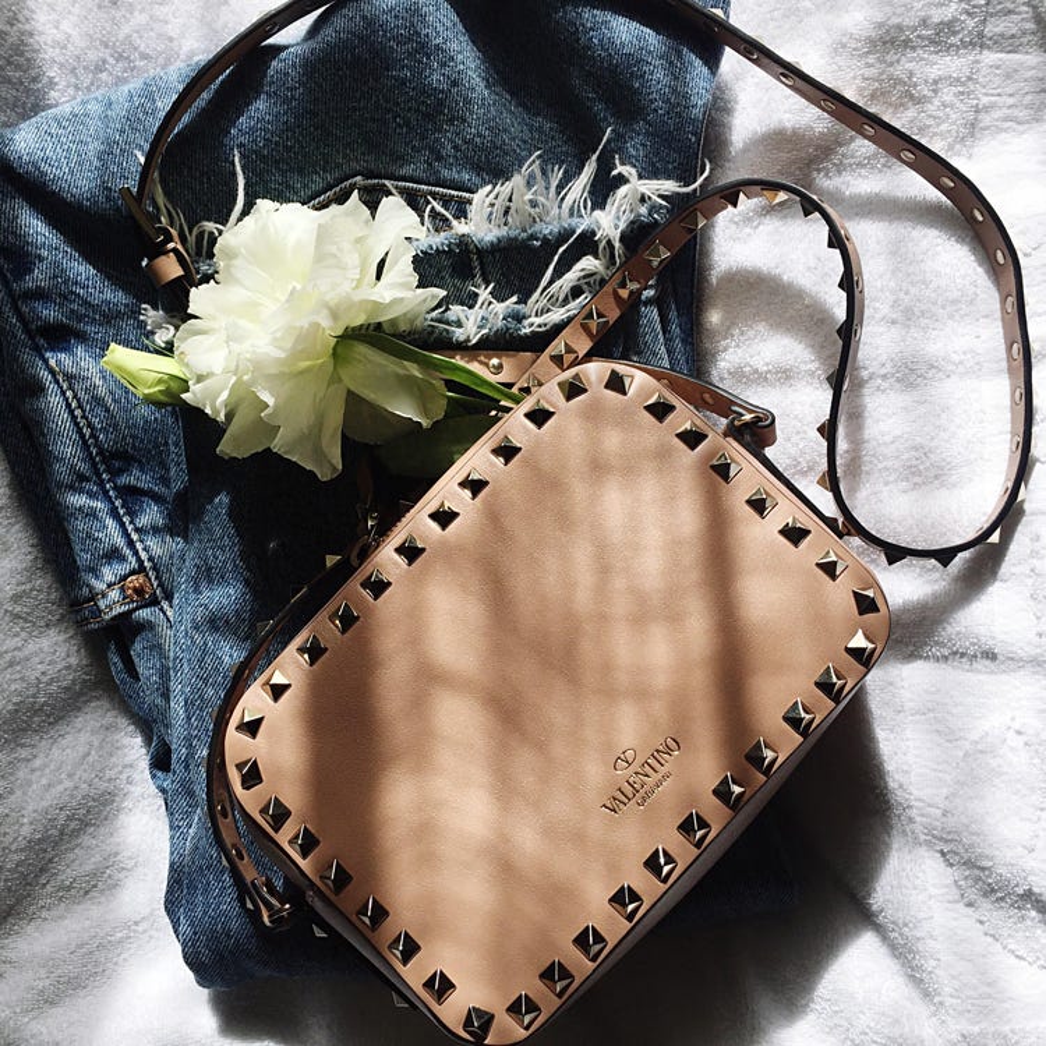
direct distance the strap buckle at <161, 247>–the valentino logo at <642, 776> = 0.272 metres
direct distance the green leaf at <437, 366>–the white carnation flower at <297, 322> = 0.058 metres
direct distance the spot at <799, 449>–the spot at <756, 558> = 0.086 metres
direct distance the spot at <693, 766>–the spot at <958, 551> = 0.132 metres
